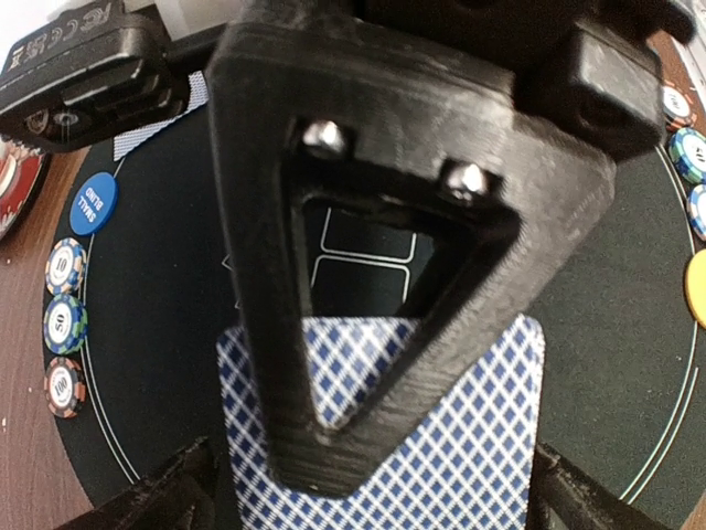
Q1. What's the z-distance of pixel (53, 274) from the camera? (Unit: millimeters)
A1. 196 mm

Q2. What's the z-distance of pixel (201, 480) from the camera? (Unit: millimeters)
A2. 84 mm

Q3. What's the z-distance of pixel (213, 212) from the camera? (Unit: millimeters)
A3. 200 mm

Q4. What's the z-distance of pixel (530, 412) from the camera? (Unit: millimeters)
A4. 68 mm

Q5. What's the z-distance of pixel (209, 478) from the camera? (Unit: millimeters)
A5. 89 mm

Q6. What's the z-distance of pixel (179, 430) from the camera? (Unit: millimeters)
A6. 169 mm

